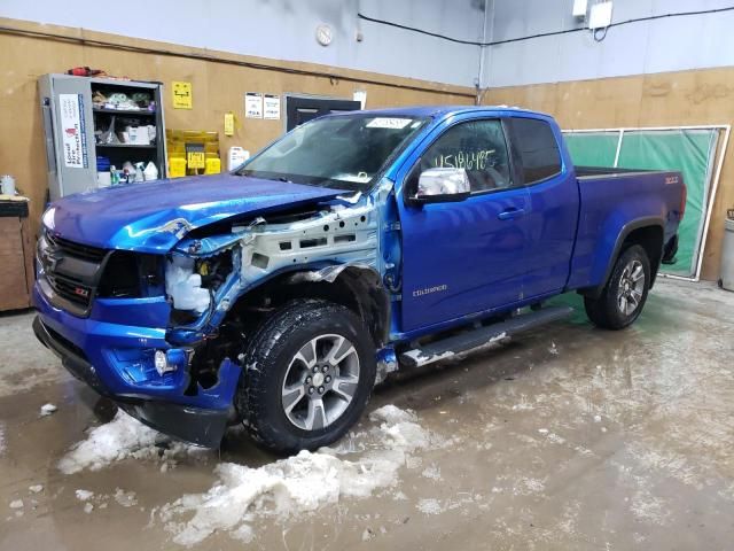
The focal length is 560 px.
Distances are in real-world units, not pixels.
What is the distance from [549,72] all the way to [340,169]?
276 inches

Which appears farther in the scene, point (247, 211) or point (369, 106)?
point (369, 106)

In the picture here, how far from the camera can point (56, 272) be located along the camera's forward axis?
2.69m

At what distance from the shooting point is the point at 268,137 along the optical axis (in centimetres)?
736

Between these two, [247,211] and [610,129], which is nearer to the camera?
[247,211]

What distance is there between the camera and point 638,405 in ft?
12.0

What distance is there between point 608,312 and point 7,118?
5.92 m

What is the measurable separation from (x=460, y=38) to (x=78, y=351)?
8.73m

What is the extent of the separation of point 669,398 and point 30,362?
14.7 feet

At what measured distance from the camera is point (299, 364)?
2779 millimetres

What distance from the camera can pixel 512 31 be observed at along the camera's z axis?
31.1 feet

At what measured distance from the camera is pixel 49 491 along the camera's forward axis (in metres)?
2.58

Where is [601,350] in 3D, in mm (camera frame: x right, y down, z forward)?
(1952, 625, 4645)

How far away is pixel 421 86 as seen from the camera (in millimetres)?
9055

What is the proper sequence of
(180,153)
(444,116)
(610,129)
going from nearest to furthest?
1. (444,116)
2. (180,153)
3. (610,129)

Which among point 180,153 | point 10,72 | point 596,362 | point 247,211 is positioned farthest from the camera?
point 180,153

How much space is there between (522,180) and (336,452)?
2174mm

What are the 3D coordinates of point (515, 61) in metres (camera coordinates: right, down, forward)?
(2.54, -3.65, 9.53)

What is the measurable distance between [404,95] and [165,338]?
24.1 ft

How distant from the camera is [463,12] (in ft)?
31.0

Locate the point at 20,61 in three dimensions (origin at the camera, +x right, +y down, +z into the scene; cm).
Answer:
(-335, -206, 538)

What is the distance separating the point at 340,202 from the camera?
290 cm

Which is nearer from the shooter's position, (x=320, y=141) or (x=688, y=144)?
(x=320, y=141)
